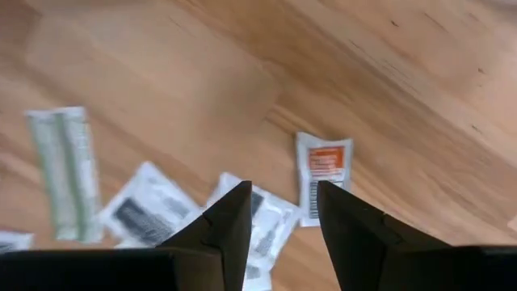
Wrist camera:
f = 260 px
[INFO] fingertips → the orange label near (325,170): 61 millimetres
